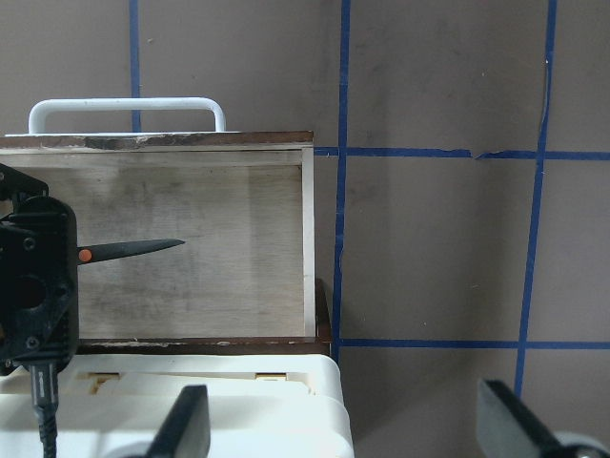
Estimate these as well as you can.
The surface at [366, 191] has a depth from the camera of 53 cm.
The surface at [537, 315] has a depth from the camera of 55 cm.
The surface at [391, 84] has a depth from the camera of 51 cm.
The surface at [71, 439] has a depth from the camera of 25 cm.
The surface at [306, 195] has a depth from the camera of 37 cm.
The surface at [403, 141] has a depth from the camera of 52 cm.
